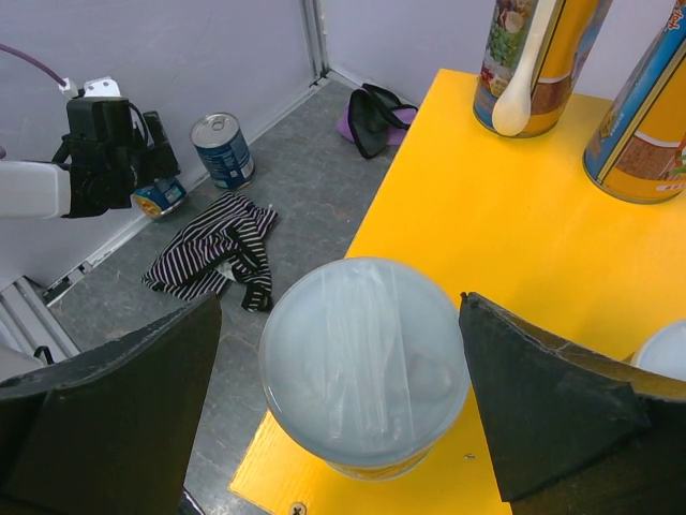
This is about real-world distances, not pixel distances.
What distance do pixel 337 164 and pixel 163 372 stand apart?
706 millimetres

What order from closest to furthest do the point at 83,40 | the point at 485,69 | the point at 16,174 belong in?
the point at 485,69 < the point at 16,174 < the point at 83,40

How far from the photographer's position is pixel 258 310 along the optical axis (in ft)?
2.077

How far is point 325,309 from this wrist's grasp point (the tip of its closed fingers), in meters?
0.006

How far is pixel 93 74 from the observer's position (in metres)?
0.621

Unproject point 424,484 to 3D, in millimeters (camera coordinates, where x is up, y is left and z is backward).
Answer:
(-108, -39, -199)

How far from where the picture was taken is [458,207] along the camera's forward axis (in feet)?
0.917

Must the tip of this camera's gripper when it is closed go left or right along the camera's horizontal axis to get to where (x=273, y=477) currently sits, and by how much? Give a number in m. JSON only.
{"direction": "left", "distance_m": 0.032}

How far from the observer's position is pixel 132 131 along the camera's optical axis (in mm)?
507

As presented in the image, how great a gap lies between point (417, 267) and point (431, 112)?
0.463 ft

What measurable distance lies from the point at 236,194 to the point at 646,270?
24.64 inches

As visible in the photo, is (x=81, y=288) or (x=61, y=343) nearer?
(x=61, y=343)

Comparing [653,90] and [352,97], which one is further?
[352,97]

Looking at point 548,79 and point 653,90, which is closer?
point 653,90

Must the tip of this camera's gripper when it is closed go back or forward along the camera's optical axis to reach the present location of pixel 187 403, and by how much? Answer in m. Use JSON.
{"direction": "back", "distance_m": 0.032}

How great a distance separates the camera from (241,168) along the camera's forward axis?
73.8 centimetres

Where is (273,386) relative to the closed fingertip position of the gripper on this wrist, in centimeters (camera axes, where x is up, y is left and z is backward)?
(-2.7, 2.2, 0.6)

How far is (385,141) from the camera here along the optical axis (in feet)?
2.532

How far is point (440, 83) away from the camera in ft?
1.132

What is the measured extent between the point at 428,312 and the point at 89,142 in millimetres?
465

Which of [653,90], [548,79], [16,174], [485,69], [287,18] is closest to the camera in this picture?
[653,90]

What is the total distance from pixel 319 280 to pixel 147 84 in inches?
26.97

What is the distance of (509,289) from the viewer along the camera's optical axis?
24.6cm

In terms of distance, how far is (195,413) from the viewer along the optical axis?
0.125 metres

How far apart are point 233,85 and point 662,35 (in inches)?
29.83

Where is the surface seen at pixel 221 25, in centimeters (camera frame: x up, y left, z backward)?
(41.1, 21.4, -73.0)

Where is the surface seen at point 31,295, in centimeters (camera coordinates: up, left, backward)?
(-6.1, 51.6, -68.6)
